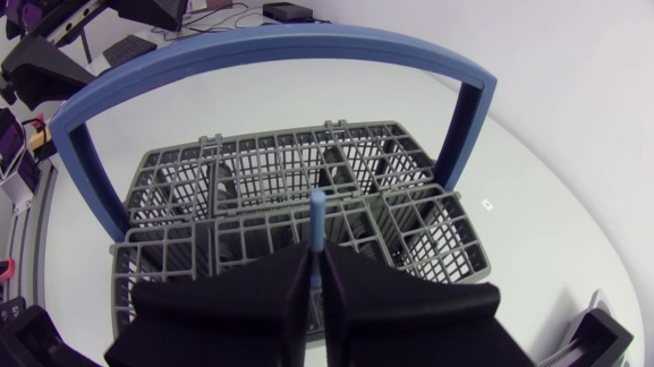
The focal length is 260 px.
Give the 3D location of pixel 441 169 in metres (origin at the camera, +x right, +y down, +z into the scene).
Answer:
(0.076, -0.009, 0.159)

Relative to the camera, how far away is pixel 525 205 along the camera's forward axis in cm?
32.6

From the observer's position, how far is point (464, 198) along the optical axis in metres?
0.33

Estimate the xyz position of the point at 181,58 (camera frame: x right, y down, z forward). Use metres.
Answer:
(-0.043, -0.037, 0.061)

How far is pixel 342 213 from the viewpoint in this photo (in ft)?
0.48

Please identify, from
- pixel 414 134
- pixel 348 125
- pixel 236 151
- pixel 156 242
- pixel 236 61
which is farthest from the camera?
pixel 414 134

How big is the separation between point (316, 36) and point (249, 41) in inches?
0.82

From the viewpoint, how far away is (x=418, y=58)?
85mm

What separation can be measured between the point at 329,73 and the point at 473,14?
0.38m

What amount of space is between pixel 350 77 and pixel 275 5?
0.69m

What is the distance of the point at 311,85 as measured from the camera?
49.1cm

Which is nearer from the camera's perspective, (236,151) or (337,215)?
(337,215)

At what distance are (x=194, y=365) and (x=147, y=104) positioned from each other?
556mm

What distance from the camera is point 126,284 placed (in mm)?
106

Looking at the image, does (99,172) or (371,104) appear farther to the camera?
(371,104)

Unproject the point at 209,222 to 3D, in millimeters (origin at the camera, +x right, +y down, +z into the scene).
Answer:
(-66, 22, 134)

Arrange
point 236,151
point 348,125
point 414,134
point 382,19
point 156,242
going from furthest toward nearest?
point 382,19 → point 414,134 → point 348,125 → point 236,151 → point 156,242

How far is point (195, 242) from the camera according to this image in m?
0.12

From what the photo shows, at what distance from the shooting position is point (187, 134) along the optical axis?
36.5cm

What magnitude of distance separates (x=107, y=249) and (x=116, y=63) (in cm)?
70.9

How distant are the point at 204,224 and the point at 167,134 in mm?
318

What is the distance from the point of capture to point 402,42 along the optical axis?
79 millimetres

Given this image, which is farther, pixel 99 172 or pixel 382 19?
pixel 382 19
